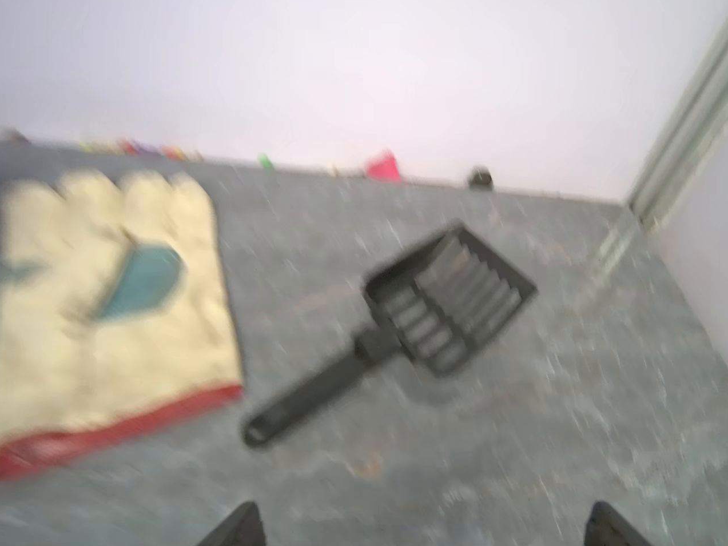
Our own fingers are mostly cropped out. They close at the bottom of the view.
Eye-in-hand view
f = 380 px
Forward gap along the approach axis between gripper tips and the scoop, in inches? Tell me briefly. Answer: The scoop: 9.6 inches.
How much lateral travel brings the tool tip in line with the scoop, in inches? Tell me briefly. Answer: Probably 1.0 inches right.
